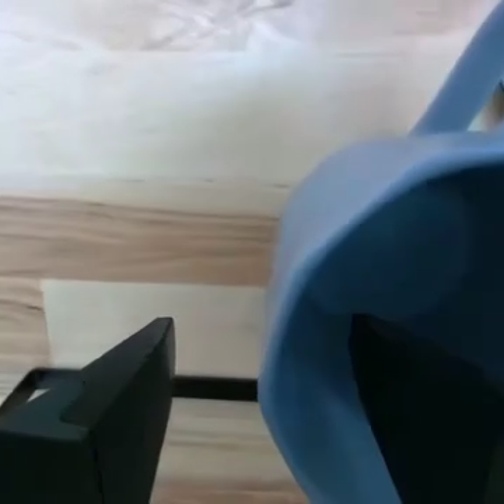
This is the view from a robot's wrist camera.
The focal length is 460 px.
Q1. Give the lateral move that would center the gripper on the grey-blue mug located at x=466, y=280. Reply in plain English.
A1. The left/right displacement of the grey-blue mug located at x=466, y=280 relative to the tool tip is 8 cm to the right.

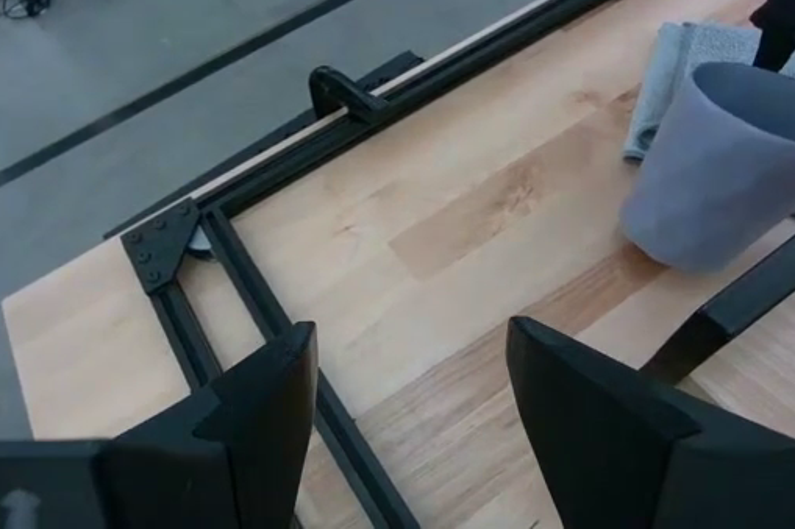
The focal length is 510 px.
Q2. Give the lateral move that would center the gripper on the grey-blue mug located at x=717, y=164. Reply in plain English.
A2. The left/right displacement of the grey-blue mug located at x=717, y=164 relative to the tool tip is 16 cm to the right.

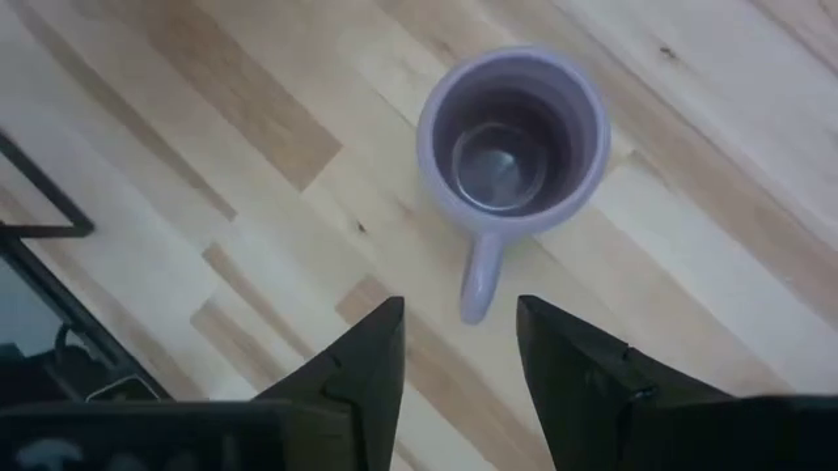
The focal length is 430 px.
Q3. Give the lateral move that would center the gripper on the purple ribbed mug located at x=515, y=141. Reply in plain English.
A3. The left/right displacement of the purple ribbed mug located at x=515, y=141 relative to the tool tip is 5 cm to the right.

